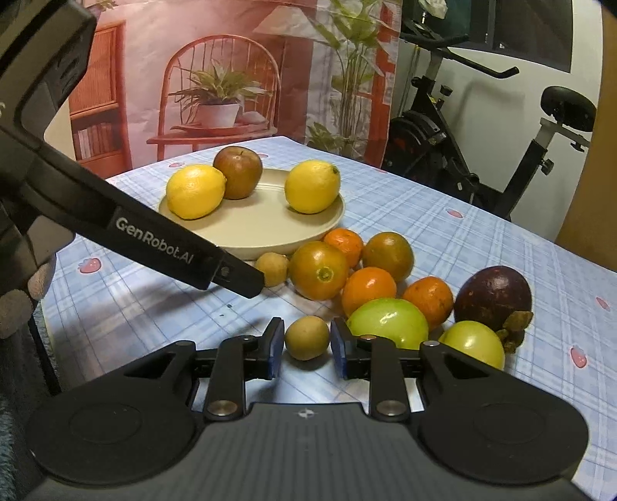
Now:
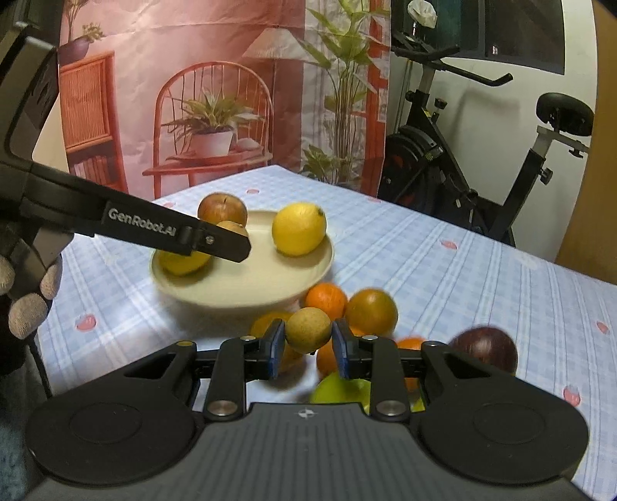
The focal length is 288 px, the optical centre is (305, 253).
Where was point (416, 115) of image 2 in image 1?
[421, 101]
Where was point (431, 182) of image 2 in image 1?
[433, 167]
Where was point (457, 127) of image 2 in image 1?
[461, 116]
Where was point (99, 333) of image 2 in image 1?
[104, 275]
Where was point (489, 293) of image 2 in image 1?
[495, 258]
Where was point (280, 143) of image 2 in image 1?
[285, 119]
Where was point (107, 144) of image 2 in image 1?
[113, 111]
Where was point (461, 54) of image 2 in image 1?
[469, 46]
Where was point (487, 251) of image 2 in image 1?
[491, 224]
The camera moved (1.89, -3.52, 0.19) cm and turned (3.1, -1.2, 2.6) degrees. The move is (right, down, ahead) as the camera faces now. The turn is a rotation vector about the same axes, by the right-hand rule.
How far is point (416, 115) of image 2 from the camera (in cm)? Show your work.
Match in image 1: (421, 101)
Lens distortion: too large to triangulate
Depth by eye ≈ 106.1 cm
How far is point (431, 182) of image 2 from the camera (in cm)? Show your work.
Match in image 1: (433, 167)
Lens distortion: too large to triangulate
Depth by eye ≈ 107.6 cm
